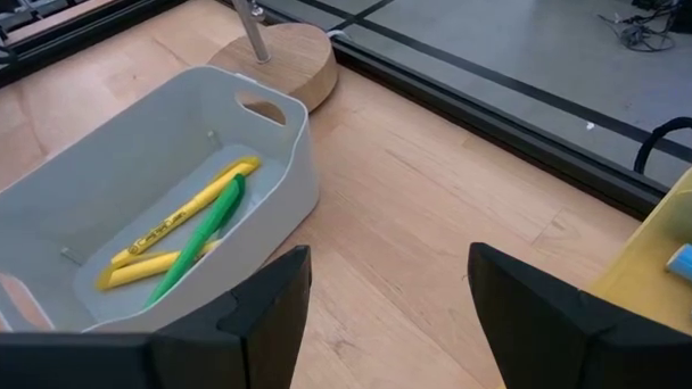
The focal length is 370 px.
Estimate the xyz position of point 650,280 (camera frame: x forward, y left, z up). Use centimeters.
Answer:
(22.0, -18.6, -5.3)

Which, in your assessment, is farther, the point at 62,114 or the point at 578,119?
the point at 578,119

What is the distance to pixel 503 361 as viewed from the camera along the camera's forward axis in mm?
85

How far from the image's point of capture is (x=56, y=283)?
0.863ft

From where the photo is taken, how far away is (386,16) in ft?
7.50

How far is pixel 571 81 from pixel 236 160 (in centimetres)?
179.6

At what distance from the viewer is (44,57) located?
512 mm

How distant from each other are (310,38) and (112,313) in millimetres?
305

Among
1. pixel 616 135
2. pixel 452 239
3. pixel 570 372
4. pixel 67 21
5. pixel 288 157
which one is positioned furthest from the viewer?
pixel 616 135

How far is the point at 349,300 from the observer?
9.58 inches

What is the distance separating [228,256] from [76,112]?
1.134 ft

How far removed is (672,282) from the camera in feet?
0.71

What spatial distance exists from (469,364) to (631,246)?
0.11 metres

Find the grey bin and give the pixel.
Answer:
(122,193)

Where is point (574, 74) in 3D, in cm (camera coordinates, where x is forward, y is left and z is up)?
(167.4, -105.7, 55.6)

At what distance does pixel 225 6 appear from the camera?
552 millimetres

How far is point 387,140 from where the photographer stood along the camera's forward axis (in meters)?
0.33

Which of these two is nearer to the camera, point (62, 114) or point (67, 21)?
point (62, 114)
